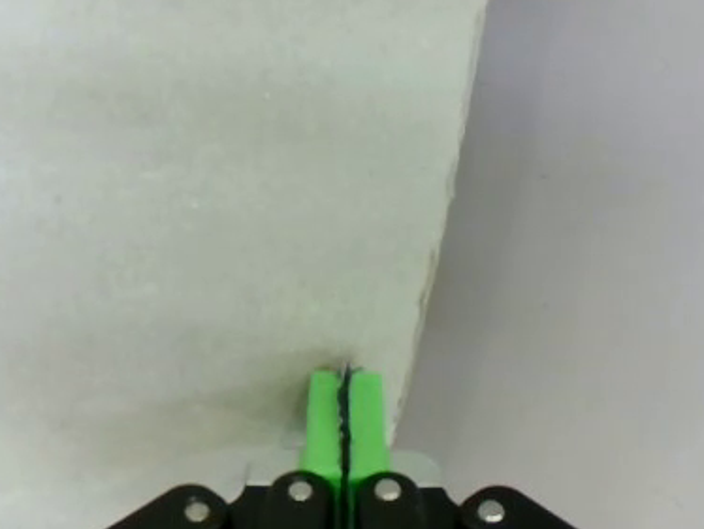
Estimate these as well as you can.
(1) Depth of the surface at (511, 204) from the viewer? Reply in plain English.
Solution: The surface at (511, 204) has a depth from the camera of 21.0 cm.
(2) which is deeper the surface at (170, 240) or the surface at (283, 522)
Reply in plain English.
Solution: In this photo, of the surface at (170, 240) and the surface at (283, 522), the more distant one is the surface at (170, 240).
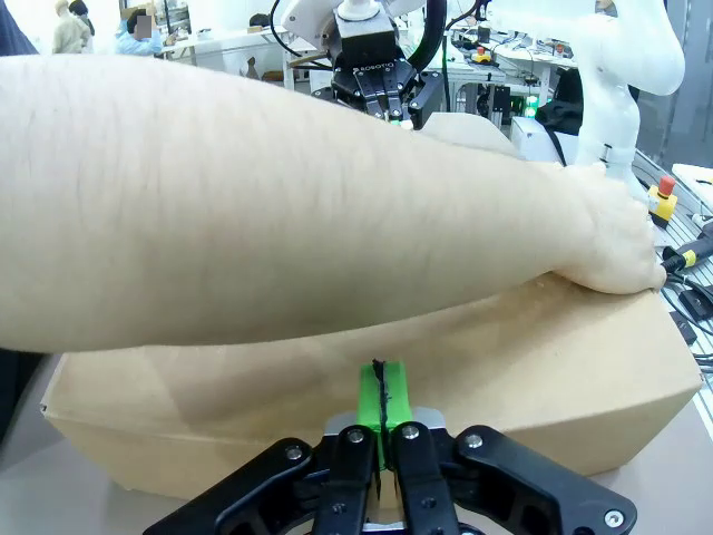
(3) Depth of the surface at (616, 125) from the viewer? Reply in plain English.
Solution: The surface at (616, 125) has a depth from the camera of 54.5 cm.
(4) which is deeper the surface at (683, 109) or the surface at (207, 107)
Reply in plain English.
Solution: In this photo, of the surface at (683, 109) and the surface at (207, 107), the more distant one is the surface at (683, 109).
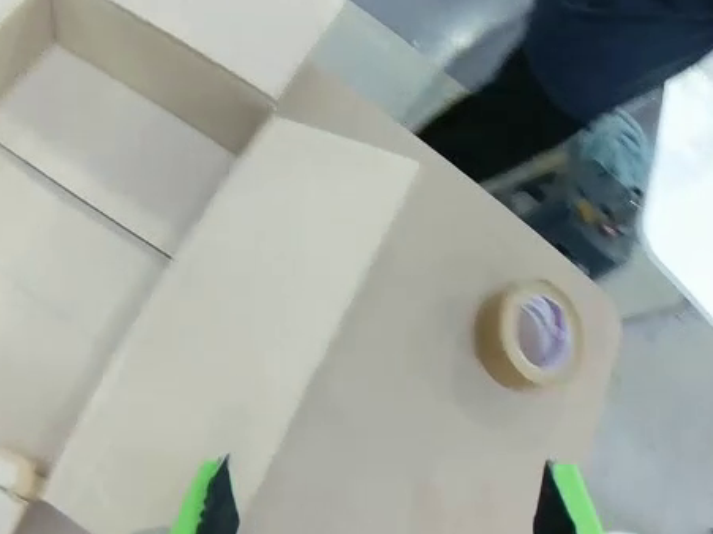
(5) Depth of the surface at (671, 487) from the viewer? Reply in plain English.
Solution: The surface at (671, 487) has a depth from the camera of 180.7 cm.
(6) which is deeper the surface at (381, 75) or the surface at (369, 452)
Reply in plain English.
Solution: In this photo, of the surface at (381, 75) and the surface at (369, 452), the more distant one is the surface at (381, 75).
